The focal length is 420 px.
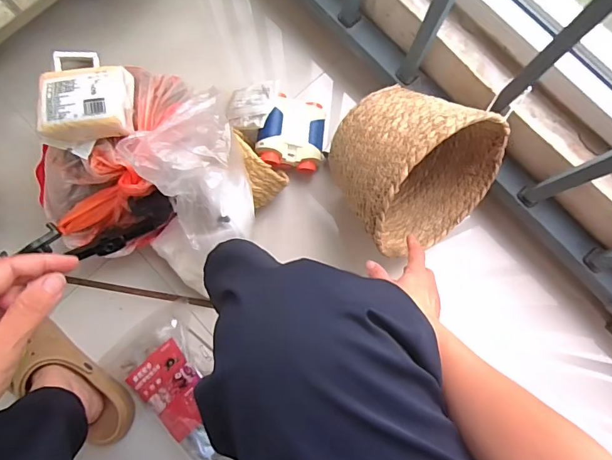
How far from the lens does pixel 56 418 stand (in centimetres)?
39.6

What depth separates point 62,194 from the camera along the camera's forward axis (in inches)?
24.07

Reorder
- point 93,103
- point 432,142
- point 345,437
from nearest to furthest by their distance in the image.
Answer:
point 345,437 < point 432,142 < point 93,103

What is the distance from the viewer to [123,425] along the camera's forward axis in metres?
0.63

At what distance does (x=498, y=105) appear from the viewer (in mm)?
502

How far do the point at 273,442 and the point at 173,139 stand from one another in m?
0.34

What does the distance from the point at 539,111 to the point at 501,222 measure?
7.65 inches

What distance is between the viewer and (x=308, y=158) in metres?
0.68

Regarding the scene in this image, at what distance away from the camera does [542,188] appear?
58.1 centimetres

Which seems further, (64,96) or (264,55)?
(264,55)

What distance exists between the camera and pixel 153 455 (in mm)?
630

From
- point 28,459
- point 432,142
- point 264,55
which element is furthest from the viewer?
point 264,55

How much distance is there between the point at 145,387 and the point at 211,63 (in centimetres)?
65.9

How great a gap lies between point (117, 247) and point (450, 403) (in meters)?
0.49

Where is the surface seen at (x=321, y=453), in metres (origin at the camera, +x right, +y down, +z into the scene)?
(0.010, 0.140, 0.263)

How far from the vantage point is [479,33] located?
567 mm

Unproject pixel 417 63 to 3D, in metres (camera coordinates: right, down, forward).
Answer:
(0.161, -0.239, 0.605)

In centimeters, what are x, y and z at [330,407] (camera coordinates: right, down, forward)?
(1.5, 11.0, 26.1)

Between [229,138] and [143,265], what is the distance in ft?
0.90

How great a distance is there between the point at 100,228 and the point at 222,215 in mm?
213

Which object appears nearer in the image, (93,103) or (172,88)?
(93,103)

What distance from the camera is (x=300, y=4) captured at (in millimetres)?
720

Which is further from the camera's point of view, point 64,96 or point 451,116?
point 64,96
